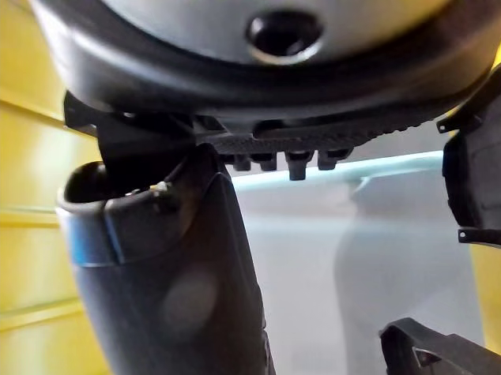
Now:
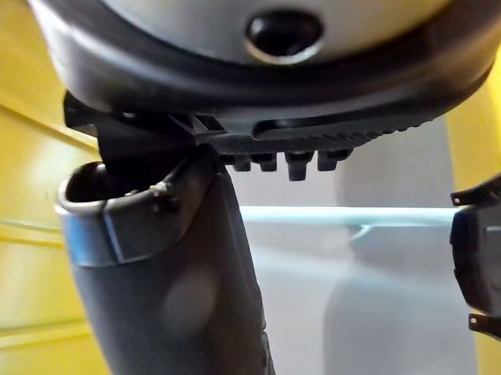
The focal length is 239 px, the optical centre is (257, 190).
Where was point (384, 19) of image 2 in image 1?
on the gripper
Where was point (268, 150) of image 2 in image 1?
on the gripper
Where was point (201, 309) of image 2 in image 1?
on the gripper
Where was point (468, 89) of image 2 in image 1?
on the gripper
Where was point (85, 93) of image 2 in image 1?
on the gripper
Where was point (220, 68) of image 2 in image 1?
on the gripper
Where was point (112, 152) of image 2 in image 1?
on the gripper
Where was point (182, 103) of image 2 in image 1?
on the gripper
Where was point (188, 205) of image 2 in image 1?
on the gripper
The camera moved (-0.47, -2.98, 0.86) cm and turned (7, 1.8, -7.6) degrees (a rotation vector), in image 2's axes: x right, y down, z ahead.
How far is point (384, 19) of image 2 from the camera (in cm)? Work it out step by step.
Match in image 1: it moves with the camera, so can't triangulate
Estimated depth ≈ 4.8 cm
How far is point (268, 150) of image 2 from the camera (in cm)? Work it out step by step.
Match in image 1: it moves with the camera, so can't triangulate
Estimated depth ≈ 8.6 cm
